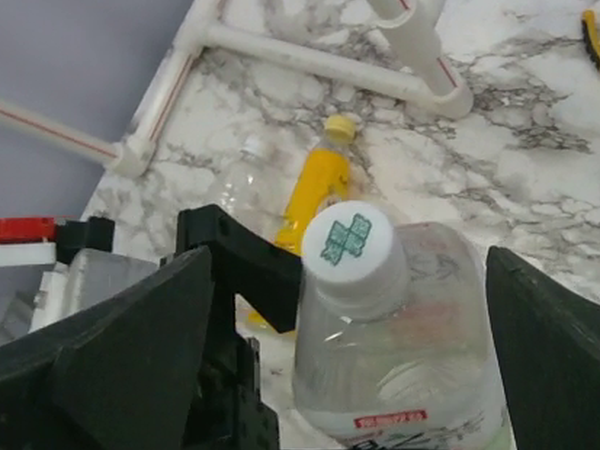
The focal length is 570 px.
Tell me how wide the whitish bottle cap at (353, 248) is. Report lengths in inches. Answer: About 1.1 in.
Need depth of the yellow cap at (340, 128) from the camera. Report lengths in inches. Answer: About 22.0 in.
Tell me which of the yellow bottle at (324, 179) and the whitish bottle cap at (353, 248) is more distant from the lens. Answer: The yellow bottle.
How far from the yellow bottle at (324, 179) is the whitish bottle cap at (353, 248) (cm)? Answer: About 35.6 cm.
